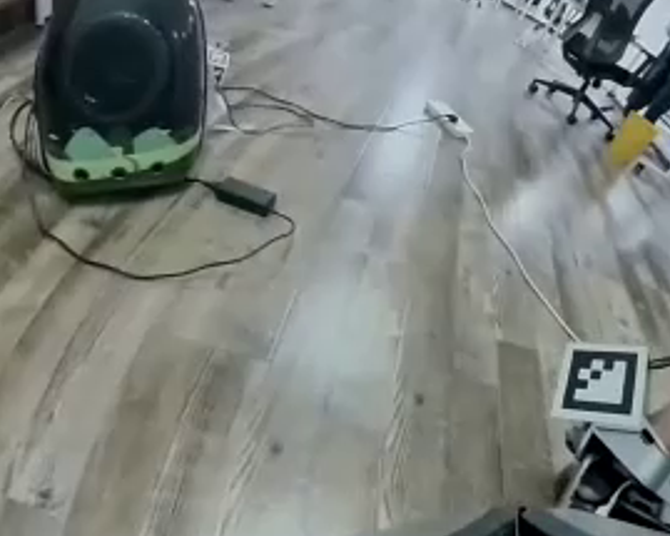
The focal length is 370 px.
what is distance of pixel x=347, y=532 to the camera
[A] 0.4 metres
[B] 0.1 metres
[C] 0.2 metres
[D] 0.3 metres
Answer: A
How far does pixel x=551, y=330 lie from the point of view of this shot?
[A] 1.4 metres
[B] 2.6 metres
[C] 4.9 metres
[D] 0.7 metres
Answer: D
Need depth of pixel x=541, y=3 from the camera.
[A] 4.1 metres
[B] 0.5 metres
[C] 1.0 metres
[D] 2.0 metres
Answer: A
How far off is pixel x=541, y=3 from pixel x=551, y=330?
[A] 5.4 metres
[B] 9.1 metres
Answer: A
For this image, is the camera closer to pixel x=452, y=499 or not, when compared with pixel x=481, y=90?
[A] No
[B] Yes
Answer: B
